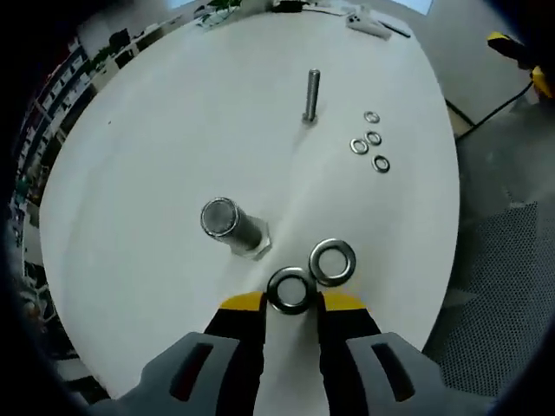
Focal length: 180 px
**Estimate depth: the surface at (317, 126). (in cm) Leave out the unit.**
17.0

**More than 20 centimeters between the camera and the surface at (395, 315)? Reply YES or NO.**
NO

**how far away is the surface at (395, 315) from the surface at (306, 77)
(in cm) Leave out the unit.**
28.8

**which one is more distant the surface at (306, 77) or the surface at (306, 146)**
surface at (306, 77)

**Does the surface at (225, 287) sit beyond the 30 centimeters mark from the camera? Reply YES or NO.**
NO

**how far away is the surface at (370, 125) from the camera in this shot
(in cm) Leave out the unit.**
17.2

